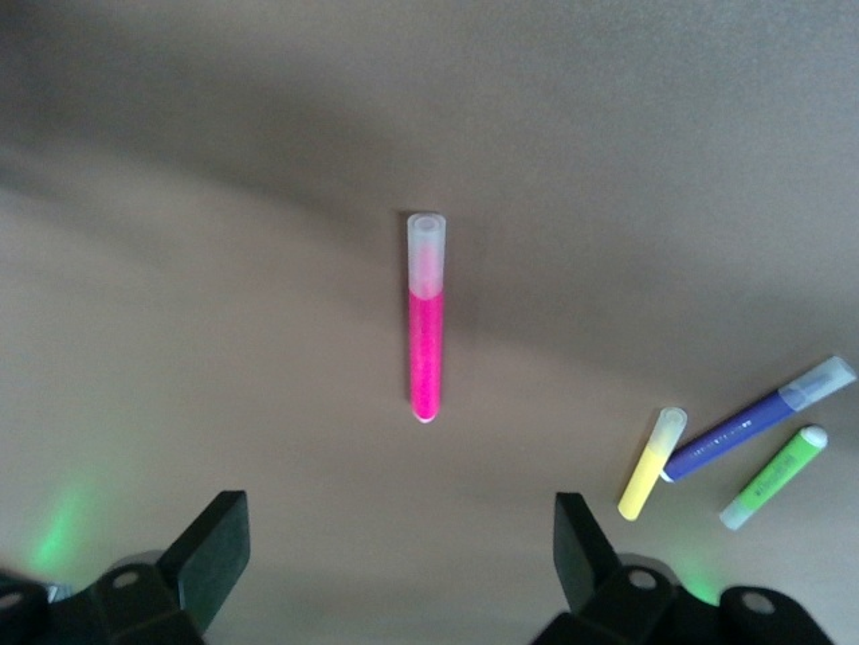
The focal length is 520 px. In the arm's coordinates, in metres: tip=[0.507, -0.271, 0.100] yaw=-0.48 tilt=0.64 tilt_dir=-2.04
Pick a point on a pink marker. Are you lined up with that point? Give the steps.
Pink marker: at (426, 324)
Where the gripper would land if it went straight down: (406, 313)
Error right in the image ≈ 0.009 m
Error up in the image ≈ -0.005 m
Image right, in the arm's axes = (cos(yaw), sin(yaw)) = (cos(-0.48), sin(-0.48)) = (0.887, -0.462)
Image up, in the arm's axes = (-sin(yaw), cos(yaw)) = (0.462, 0.887)
Move = error right × image right + error up × image up = 0.009 × (0.887, -0.462) + (-0.005) × (0.462, 0.887) = (0.006, -0.009) m
Goal = tip + move = (0.507, -0.271) + (0.006, -0.009) = (0.513, -0.280) m
Length of the move = √(0.006² + (-0.009)²) = 0.011 m
Lined up (within 0.02 m)? 0.011 < 0.02, so yes
